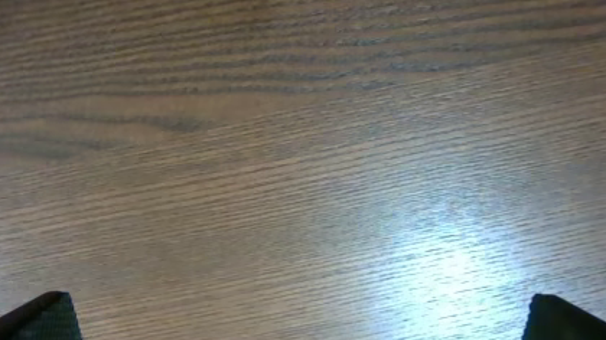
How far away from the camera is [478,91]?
18.5cm

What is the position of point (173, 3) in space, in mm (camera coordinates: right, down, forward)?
(-47, -61, 166)

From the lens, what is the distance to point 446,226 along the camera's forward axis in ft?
0.67

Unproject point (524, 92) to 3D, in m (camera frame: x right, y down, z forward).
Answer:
(0.089, -0.031, 0.186)

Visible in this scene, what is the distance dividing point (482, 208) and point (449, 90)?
0.05 meters

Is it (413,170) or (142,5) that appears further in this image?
(413,170)

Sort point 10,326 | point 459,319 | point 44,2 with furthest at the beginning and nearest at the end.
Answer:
point 459,319 → point 44,2 → point 10,326

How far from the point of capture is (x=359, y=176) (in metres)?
0.19

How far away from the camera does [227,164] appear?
0.19m

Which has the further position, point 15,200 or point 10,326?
point 15,200

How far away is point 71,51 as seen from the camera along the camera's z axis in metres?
0.17

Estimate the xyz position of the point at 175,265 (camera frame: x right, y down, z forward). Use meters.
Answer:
(-0.054, 0.041, 0.200)

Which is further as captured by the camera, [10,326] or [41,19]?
[41,19]

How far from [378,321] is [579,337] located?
144mm

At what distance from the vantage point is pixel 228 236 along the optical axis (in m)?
0.20

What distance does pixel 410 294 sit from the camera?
213mm

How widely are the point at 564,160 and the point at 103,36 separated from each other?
191 mm

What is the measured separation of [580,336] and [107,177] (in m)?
0.17

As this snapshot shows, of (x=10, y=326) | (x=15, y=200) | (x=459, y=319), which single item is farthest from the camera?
(x=459, y=319)

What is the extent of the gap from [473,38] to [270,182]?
0.10 metres

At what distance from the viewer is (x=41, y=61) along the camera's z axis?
0.555ft

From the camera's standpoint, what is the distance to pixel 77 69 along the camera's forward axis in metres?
0.17

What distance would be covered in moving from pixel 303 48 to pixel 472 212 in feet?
0.33
